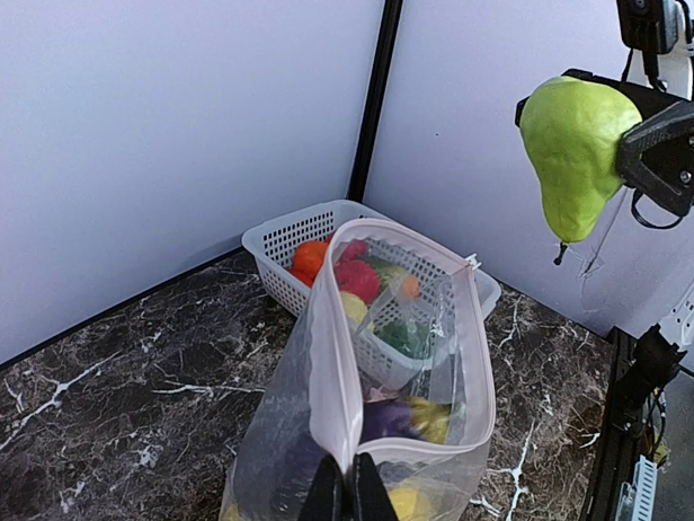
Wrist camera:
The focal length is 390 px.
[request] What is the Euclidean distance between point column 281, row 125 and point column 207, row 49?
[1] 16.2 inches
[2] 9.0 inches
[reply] 2
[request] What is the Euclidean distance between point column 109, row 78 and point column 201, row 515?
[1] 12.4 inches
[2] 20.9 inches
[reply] 2
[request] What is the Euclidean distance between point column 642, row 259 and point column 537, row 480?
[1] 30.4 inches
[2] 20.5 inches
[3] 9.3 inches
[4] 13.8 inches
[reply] 2
